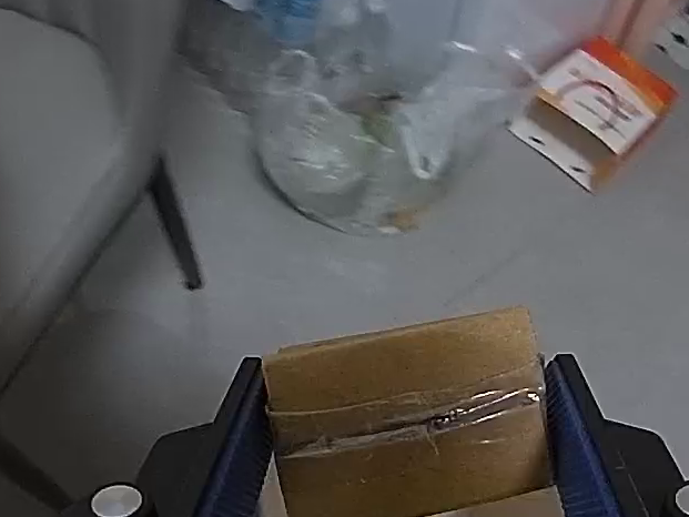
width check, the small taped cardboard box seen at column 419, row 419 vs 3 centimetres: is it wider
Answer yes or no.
Yes.
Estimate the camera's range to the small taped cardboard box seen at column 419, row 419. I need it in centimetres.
10.6 centimetres.
